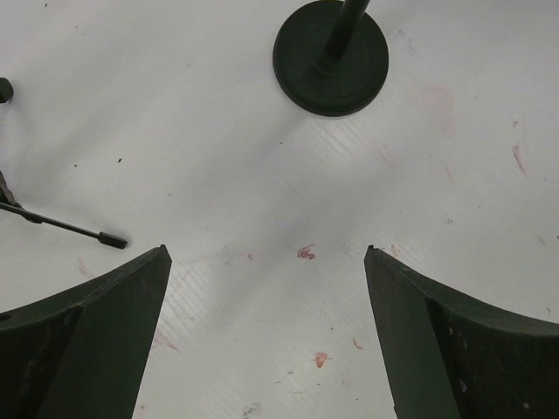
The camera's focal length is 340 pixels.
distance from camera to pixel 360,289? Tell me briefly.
About 30.6 cm from the camera.

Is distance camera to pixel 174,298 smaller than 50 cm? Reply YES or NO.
YES

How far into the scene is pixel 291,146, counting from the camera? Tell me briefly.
31.6 cm.

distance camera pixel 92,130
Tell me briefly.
It's about 30.3 cm away.

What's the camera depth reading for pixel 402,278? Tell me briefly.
Approximately 10.6 cm.

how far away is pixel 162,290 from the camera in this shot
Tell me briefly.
Roughly 14.2 cm from the viewpoint.

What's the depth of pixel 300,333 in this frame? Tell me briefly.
It's 29.7 cm away.

